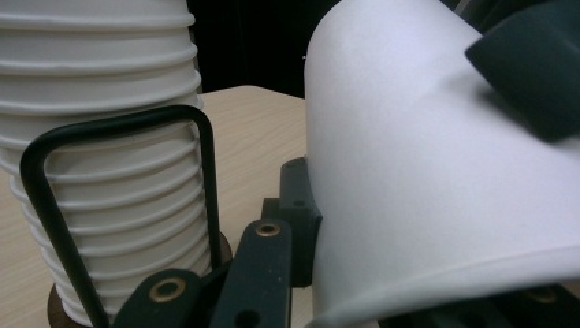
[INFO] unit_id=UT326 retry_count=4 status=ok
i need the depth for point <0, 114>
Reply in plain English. The depth is 10.0 cm.
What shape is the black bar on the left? An upside-down U.
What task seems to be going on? The gripper seems to be handling a white paper cup next to a stack of cups.
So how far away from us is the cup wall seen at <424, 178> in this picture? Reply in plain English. Approximately 6.2 cm.
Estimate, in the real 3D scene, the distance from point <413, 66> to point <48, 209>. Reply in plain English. About 13.1 cm apart.
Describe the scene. A tall stack of white cups stands on the left behind a bent black bar, on a light wood-look table. On the right, dark gripper parts are around a single tilted white cup. The background is mostly dark.
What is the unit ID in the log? The unit ID is UT326.
